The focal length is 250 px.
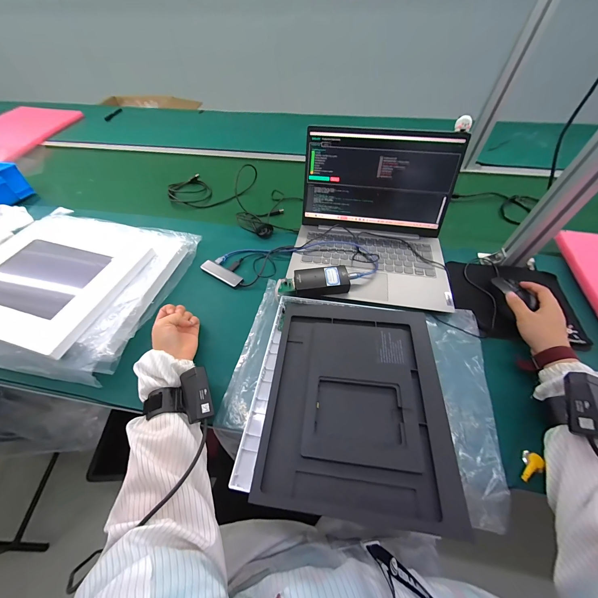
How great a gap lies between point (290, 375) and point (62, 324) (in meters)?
0.38

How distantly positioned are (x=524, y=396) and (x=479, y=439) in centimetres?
10.2

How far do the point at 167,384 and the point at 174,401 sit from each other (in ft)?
0.08

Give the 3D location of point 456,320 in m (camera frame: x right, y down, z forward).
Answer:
(0.287, 0.039, 0.460)

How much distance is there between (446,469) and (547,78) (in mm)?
838

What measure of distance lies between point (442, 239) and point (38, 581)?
179.6cm

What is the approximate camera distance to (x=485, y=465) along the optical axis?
12.97 inches

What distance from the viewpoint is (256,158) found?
92.0 cm

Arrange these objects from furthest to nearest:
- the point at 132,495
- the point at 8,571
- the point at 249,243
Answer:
the point at 8,571 > the point at 249,243 > the point at 132,495

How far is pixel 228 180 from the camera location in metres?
0.81

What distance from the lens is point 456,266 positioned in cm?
54.4

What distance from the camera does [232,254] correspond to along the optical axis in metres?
0.58

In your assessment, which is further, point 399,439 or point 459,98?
point 459,98

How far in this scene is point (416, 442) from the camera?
326 mm

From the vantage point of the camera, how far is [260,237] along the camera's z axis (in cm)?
62.6

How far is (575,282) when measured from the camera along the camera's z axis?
48.4 cm

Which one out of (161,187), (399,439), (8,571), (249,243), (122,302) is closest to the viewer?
(399,439)

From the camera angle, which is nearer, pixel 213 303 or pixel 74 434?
pixel 213 303

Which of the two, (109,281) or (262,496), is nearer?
(262,496)

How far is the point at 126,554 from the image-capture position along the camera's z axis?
22.7 centimetres

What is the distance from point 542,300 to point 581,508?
11.54 inches

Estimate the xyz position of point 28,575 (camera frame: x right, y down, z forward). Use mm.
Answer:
(-981, 1003, 917)

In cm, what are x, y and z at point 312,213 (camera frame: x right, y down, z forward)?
(3.3, -21.0, 62.2)
